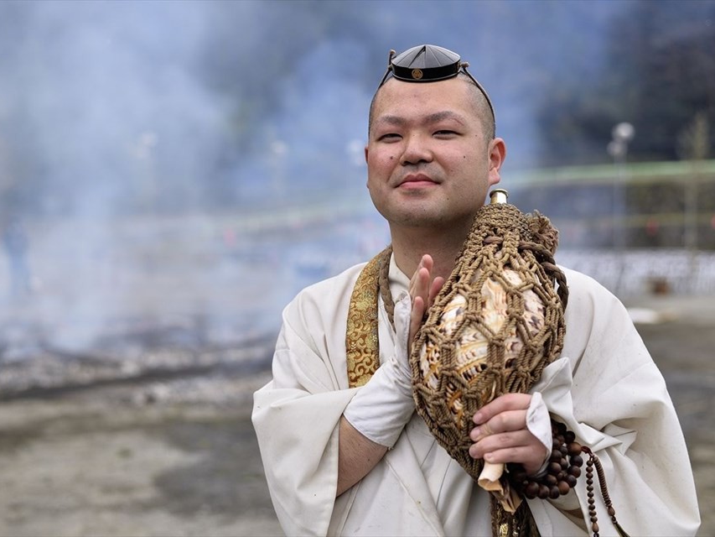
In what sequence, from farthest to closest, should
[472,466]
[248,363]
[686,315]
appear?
[686,315], [248,363], [472,466]

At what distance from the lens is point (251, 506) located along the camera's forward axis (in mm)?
4445

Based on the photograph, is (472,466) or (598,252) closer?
(472,466)

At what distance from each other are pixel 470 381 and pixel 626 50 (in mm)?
28078

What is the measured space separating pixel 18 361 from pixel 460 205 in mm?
7307

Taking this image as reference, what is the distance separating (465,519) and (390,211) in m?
0.68

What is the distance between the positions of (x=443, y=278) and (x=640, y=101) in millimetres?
29680

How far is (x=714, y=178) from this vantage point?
24.5 metres

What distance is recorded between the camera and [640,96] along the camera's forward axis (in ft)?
94.0

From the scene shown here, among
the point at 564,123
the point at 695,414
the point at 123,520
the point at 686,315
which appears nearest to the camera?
the point at 123,520

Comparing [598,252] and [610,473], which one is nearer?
[610,473]

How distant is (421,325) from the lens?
147cm

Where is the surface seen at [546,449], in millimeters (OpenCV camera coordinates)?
(341, 327, 1365)

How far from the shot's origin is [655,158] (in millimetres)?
28584

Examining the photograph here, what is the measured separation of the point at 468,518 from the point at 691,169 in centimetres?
2496

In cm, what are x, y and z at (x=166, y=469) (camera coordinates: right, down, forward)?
(-128, 134, 505)

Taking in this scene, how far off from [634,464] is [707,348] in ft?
27.4

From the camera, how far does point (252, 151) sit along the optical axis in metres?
14.1

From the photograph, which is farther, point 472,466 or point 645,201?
point 645,201

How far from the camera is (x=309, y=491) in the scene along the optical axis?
1.60 metres

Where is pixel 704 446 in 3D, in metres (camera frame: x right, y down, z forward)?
(2.50, 1.28, 5.43)

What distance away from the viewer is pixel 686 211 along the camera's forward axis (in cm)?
2443

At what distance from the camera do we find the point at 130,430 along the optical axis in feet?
19.1
